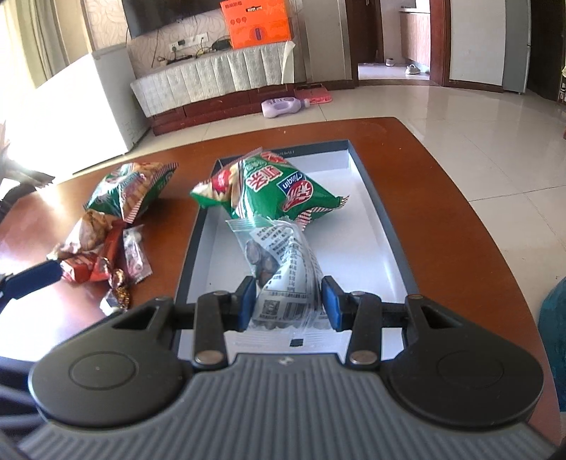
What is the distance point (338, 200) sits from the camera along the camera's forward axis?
246mm

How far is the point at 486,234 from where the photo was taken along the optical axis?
0.718ft

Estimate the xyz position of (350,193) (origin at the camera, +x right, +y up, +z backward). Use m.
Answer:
(0.072, 0.025, -0.294)

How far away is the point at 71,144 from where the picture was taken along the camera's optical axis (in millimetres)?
1548

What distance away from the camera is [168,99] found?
1.683 m

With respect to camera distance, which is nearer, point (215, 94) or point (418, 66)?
point (215, 94)

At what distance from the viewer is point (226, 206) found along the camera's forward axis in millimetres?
233

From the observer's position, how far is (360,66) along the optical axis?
2.760 m

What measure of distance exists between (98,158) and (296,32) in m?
1.912

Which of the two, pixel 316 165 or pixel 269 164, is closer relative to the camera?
pixel 269 164

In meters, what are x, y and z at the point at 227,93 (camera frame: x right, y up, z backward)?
(-0.434, 0.884, -1.714)

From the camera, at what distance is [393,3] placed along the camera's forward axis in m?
2.359

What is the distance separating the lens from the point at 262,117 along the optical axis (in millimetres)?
1753

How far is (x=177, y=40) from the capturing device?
67.03 inches

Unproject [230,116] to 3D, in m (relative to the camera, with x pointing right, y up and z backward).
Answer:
(-0.432, 0.749, -1.847)

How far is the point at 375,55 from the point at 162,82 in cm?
277.3

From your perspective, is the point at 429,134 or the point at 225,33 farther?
the point at 225,33

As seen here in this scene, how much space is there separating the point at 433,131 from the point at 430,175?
4.378 feet

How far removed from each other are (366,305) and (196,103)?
2.008m

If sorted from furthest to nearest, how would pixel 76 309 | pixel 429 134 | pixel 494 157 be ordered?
pixel 429 134 → pixel 494 157 → pixel 76 309

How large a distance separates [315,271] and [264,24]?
1.802 m

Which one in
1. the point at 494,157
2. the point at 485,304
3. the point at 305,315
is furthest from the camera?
the point at 494,157

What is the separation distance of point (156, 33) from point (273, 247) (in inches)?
95.93
